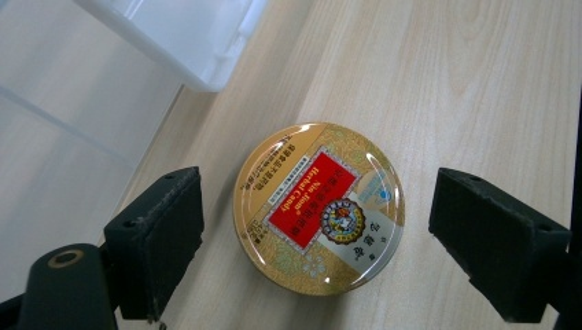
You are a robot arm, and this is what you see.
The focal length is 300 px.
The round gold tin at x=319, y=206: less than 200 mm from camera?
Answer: yes
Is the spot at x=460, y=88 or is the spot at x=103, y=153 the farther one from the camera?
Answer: spot at x=460, y=88
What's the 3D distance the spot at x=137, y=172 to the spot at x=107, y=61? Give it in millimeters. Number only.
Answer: 65
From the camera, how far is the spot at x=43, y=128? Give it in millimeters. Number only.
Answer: 146
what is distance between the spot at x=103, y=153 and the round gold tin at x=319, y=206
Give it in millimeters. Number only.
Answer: 108
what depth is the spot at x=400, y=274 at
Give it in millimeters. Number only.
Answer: 139
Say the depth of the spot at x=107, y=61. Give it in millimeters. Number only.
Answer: 158
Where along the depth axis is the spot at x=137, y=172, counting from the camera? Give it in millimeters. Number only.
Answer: 143
